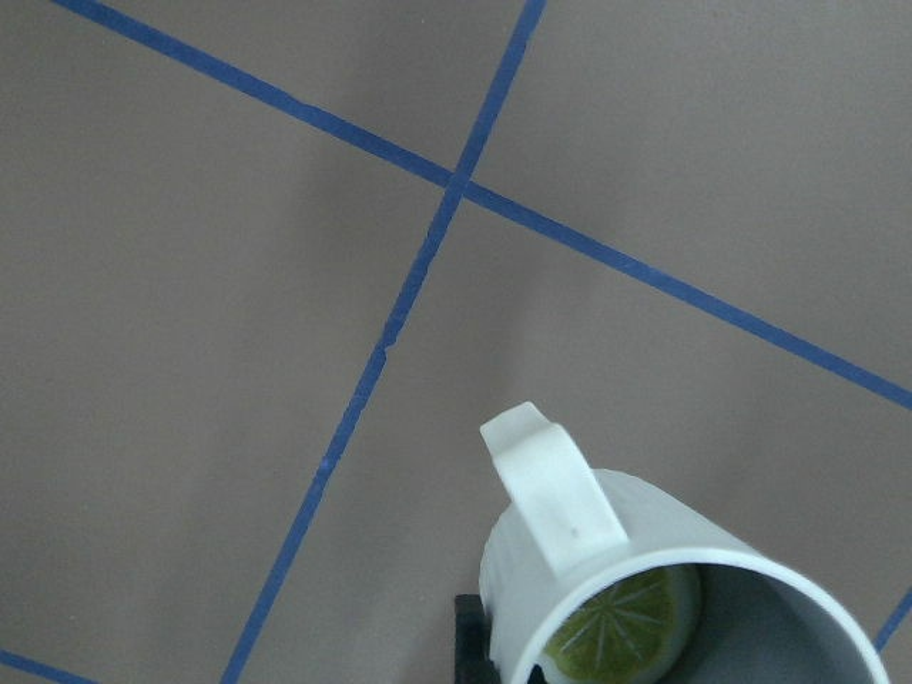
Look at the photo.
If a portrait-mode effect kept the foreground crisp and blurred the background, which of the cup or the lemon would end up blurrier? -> the lemon
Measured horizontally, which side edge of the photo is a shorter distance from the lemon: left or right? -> right
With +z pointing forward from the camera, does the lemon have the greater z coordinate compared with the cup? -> yes
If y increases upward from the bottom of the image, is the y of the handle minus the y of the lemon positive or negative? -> positive
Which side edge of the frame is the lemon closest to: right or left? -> right
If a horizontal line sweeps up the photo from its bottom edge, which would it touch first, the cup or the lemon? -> the lemon
